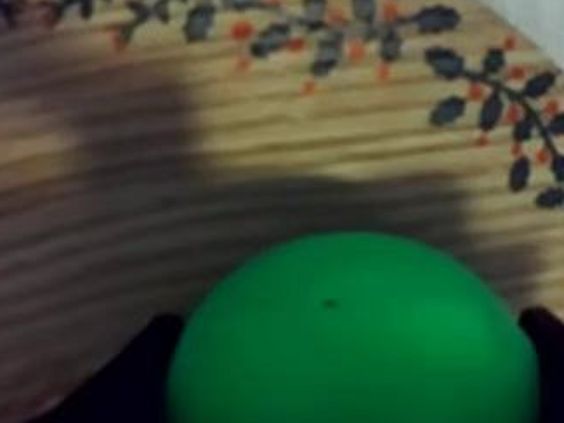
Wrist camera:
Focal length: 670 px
Query: Locate the board with one point.
Result: [280, 110]
Query: I want to know how far the surface at [358, 160] is from the camera.
Result: The camera is 138 millimetres from the surface at [358, 160].
Query: between the surface at [325, 307] and the surface at [179, 288] which is further from camera
Result: The surface at [179, 288] is deeper.
